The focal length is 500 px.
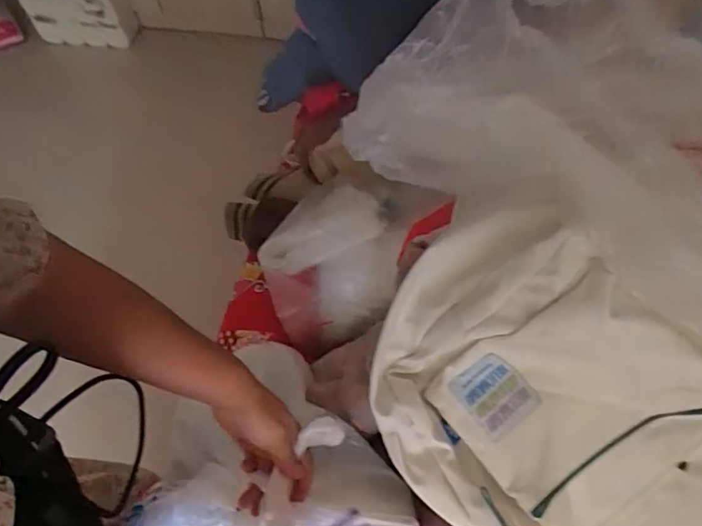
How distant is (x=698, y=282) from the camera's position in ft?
0.925

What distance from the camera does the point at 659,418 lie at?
0.381m

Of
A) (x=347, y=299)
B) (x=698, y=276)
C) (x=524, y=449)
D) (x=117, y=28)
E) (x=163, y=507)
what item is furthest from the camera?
(x=117, y=28)

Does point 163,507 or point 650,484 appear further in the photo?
point 163,507

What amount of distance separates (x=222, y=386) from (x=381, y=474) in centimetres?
21.4

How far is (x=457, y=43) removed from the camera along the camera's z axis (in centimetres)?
32.2

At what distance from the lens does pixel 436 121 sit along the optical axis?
1.186 ft

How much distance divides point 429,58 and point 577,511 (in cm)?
36.5

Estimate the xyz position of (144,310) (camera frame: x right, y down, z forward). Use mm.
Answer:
(-173, 40, 437)

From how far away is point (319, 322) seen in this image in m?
0.727

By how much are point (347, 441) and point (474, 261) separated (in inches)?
10.69

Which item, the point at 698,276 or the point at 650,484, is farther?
the point at 650,484

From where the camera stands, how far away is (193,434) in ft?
2.094

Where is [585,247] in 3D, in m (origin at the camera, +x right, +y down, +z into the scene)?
(0.172, -0.011, 0.356)

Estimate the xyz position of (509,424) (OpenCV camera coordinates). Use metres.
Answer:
(0.140, 0.142, 0.429)

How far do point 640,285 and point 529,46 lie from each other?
174mm

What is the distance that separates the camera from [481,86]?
13.33 inches

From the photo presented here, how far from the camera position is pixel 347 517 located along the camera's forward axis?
1.346 feet

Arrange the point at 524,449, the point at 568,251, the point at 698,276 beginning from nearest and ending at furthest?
1. the point at 698,276
2. the point at 568,251
3. the point at 524,449

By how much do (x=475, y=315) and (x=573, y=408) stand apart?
11.4cm

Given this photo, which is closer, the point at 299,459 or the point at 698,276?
the point at 698,276

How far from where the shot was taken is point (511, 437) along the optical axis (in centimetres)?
42.6

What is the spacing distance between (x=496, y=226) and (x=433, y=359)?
0.135 m
